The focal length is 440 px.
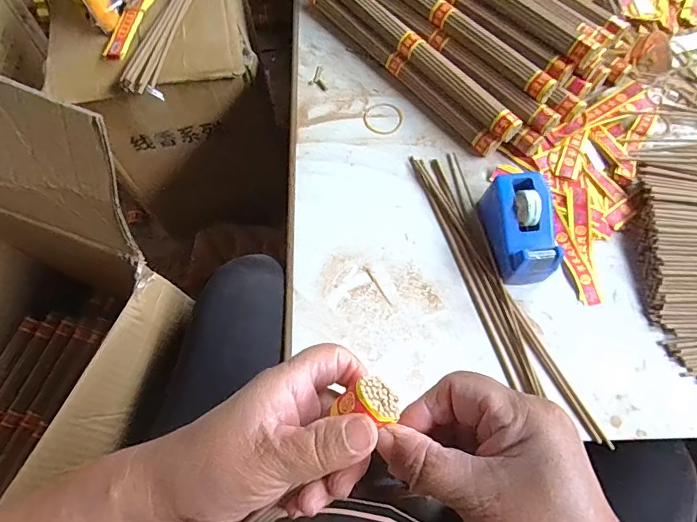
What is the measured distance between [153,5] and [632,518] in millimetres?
810

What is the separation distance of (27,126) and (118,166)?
31.9 cm

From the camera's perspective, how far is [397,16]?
1.701 feet

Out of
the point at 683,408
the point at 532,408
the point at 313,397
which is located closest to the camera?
the point at 532,408

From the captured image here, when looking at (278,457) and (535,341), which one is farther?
(535,341)

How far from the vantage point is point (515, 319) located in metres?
0.415

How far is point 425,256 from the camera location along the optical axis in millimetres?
445

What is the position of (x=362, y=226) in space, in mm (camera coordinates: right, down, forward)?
(14, -36, 457)

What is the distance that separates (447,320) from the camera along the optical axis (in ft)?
1.377

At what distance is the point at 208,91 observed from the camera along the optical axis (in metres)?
0.616

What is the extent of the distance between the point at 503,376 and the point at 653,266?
0.191 m

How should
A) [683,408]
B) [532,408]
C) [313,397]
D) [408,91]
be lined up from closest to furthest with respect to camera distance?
[532,408] < [313,397] < [683,408] < [408,91]

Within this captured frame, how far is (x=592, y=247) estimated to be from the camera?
449 mm

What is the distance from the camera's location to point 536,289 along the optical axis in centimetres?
43.6

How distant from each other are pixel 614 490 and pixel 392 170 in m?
0.374

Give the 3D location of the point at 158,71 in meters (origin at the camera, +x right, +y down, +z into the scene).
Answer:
(-0.242, -0.242, 0.560)

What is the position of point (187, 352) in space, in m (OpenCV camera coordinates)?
(-0.151, 0.087, 0.412)

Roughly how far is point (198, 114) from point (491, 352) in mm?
519

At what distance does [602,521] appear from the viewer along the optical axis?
17.2 cm

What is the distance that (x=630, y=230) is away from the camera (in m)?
0.460

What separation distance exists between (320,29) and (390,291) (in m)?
0.359

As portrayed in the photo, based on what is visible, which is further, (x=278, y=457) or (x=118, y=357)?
(x=118, y=357)

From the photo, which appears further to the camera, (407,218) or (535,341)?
(407,218)
